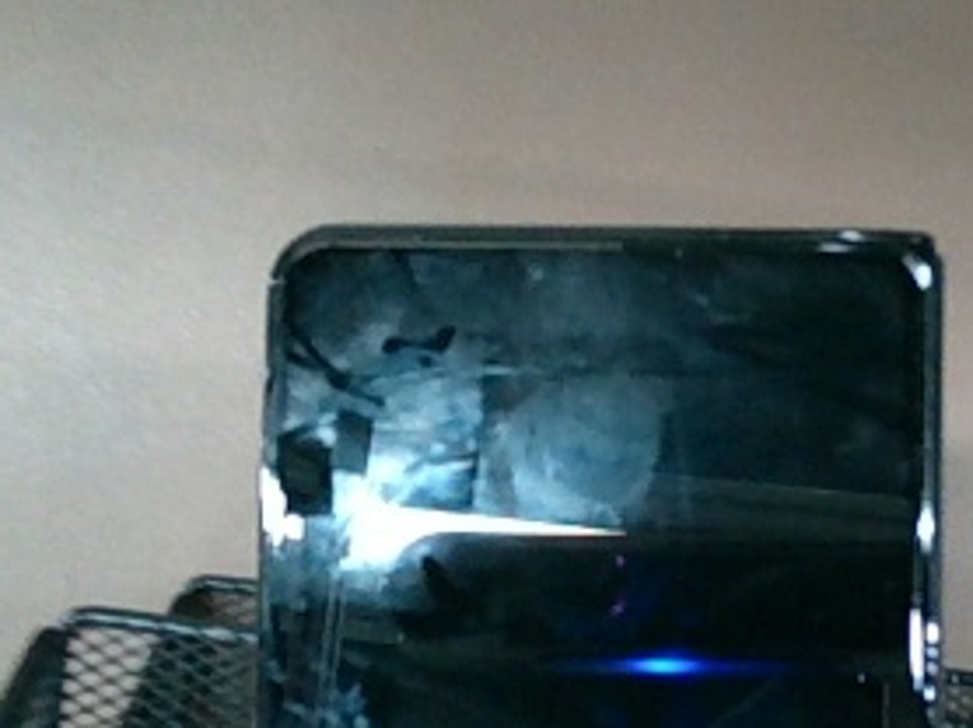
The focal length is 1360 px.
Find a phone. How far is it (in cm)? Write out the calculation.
Pixel: (600, 484)
Edge pixels: (261, 688), (933, 703)
Size in pixels = √((933 - 261)² + (703 - 688)²) = 672 px
Real size ≈ 7.2 cm
Distance = focal length · real size / size in pixels = 1360 · 7.2 / 672 = 14.6 cm
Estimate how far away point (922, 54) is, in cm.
29.9
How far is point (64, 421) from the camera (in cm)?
28.2
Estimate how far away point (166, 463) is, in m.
0.284
